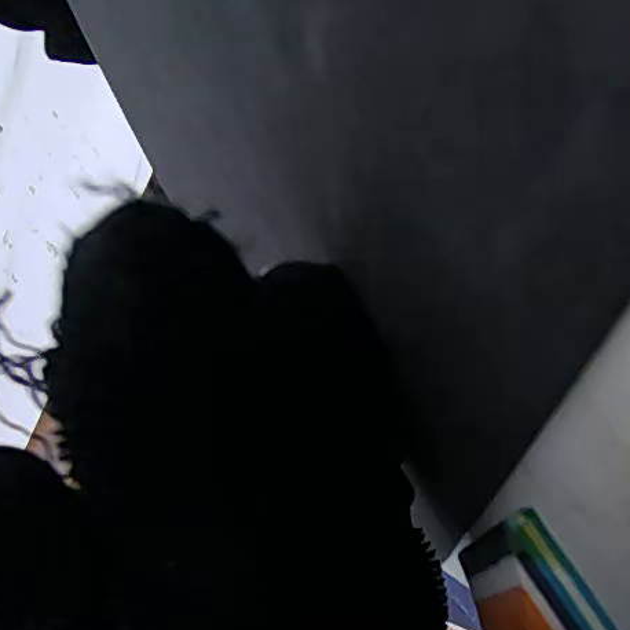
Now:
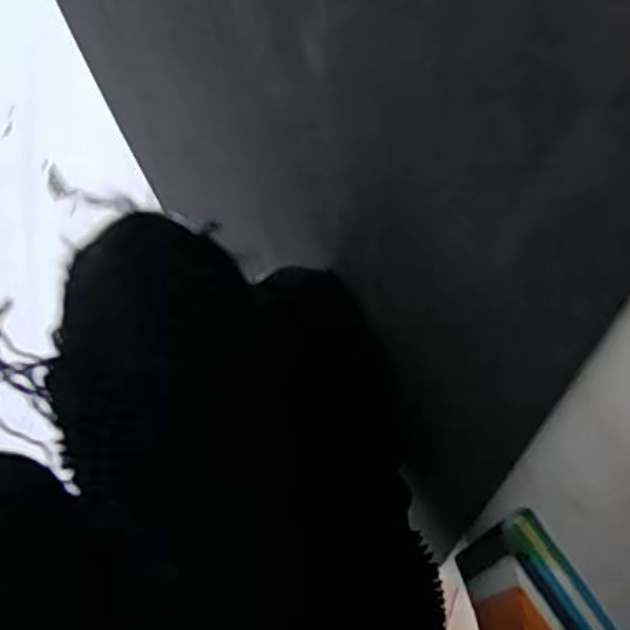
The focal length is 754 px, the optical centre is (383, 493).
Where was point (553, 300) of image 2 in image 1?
on the gripper
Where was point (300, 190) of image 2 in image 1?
on the gripper
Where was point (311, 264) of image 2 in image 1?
on the gripper
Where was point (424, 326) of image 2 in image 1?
on the gripper
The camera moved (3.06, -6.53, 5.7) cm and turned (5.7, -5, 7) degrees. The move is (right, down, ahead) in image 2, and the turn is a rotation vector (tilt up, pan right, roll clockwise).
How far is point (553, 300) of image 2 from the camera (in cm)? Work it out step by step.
Match in image 1: it moves with the camera, so can't triangulate
Estimated depth: about 7.0 cm
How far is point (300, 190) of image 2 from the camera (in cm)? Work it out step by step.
Match in image 1: it moves with the camera, so can't triangulate
Estimated depth: about 10.2 cm
